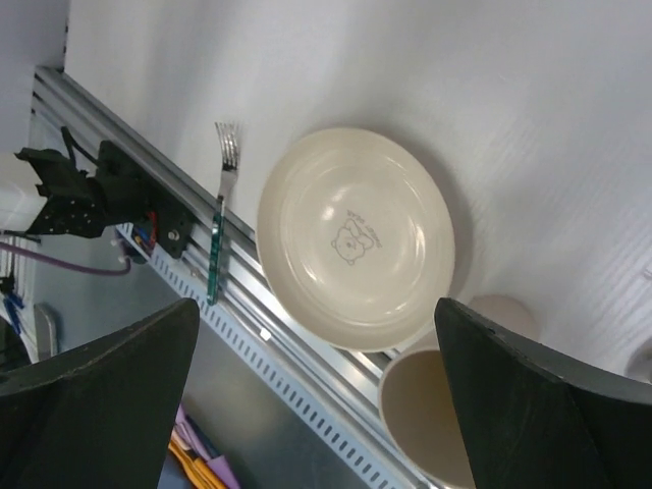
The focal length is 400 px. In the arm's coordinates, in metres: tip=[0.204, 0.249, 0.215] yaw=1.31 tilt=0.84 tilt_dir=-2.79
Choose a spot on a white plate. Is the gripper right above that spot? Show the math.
White plate: pixel (357, 241)
Spot straight below the gripper: (453, 230)
Gap right in the image ≈ -0.090 m
Gap up in the image ≈ -0.022 m
Image right, in the arm's axes = (cos(yaw), sin(yaw)) = (cos(1.31), sin(1.31)) = (0.258, 0.966)
Image up, in the arm's axes = (-sin(yaw), cos(yaw)) = (-0.966, 0.258)
Move = gap right × image right + gap up × image up = -0.090 × (0.258, 0.966) + (-0.022) × (-0.966, 0.258) = (-0.002, -0.093) m
Goal = tip + move = (0.204, 0.249) + (-0.002, -0.093) = (0.202, 0.156) m
Distance to move = √((-0.002)² + (-0.093)²) = 0.093 m
Lined up (within 0.02 m)? 0.093 ≥ 0.02, so no
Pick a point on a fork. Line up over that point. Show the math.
Fork: pixel (227, 131)
Spot straight below the gripper: (453, 230)
Gap right in the image ≈ -0.248 m
Gap up in the image ≈ 0.081 m
Image right, in the arm's axes = (cos(yaw), sin(yaw)) = (cos(1.31), sin(1.31)) = (0.258, 0.966)
Image up, in the arm's axes = (-sin(yaw), cos(yaw)) = (-0.966, 0.258)
Move = gap right × image right + gap up × image up = -0.248 × (0.258, 0.966) + 0.081 × (-0.966, 0.258) = (-0.142, -0.219) m
Goal = tip + move = (0.204, 0.249) + (-0.142, -0.219) = (0.062, 0.030) m
Distance to move = √((-0.142)² + (-0.219)²) = 0.261 m
Lined up before the move (within 0.02 m)? 0.261 ≥ 0.02, so no
